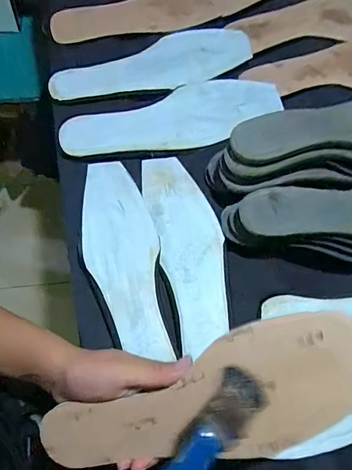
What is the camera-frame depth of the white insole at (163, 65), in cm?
50.5
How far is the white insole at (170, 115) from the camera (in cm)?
47.7
